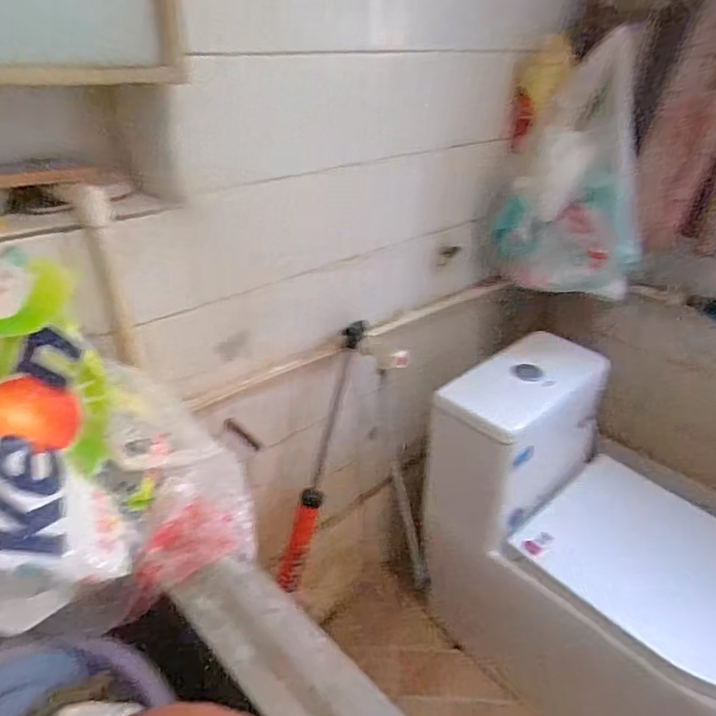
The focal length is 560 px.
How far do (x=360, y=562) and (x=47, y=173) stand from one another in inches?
42.29

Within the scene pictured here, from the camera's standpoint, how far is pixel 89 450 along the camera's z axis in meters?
0.574

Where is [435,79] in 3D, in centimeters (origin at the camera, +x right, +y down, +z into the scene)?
(12.2, -43.9, 89.0)

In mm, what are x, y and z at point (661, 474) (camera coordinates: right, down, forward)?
(768, 294, 1426)

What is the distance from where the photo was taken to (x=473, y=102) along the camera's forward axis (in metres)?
0.962

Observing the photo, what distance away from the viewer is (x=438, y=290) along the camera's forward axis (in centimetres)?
112.4

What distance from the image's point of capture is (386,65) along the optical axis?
811mm

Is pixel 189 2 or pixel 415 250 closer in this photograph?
pixel 189 2

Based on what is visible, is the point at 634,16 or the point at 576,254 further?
the point at 576,254

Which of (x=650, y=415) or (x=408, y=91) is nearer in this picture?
(x=408, y=91)

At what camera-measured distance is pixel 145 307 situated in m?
0.728

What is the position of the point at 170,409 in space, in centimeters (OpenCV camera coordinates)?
(-22.1, 6.1, 66.6)

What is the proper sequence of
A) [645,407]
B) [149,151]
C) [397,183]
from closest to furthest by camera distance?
1. [149,151]
2. [397,183]
3. [645,407]

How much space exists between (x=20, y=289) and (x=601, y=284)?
36.29 inches

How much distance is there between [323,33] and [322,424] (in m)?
0.617

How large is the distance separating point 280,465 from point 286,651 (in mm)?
544

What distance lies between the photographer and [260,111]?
729mm

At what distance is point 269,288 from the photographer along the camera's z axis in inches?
33.78

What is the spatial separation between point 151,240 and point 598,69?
750 mm

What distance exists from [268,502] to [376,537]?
15.54 inches

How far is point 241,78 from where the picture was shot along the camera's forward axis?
68.9 centimetres

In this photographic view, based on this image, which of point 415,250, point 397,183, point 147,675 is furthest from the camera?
point 415,250

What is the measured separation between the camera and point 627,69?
88.7 cm
